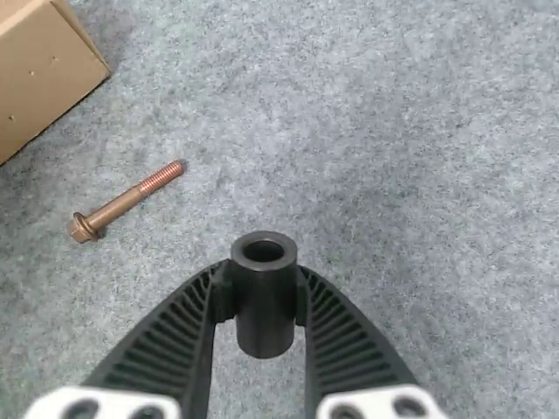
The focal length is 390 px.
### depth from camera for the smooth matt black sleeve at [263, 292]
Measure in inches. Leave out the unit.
4.6

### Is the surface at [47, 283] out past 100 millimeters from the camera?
yes

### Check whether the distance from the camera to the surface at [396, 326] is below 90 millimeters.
no

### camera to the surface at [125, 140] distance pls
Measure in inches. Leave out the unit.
10.4

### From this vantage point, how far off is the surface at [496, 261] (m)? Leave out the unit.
0.209

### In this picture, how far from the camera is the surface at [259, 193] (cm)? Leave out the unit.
23.9

